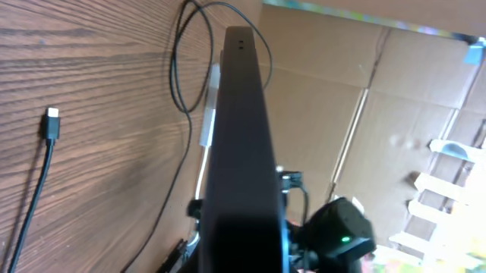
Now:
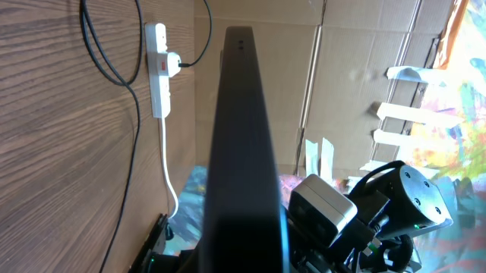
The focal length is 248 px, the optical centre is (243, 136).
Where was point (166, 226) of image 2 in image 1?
[184, 253]
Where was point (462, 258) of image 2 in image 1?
out of view
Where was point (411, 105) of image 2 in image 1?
[454, 182]
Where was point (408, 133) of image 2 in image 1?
[448, 211]
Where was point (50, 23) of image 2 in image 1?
[152, 55]
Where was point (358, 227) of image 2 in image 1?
moved
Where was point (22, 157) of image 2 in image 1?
[103, 158]
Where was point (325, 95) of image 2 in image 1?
[362, 155]
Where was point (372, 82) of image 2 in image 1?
[413, 151]
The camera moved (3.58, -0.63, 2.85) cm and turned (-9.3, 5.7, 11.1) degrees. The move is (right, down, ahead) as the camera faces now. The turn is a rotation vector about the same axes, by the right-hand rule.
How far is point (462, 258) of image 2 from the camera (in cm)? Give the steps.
Same point in image 1: out of view, so can't triangulate
Depth by eye ≈ 119.6 cm
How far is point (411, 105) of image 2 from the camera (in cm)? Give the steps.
Same point in image 1: (454, 182)
Lens distortion: small
With the camera's turn undone = (454, 182) rotated by (9.3, -5.7, -11.1) degrees = (415, 104)
Parallax in x = 415 − 411 = 4 px, too small to triangulate
Depth by eye ≈ 91.5 cm
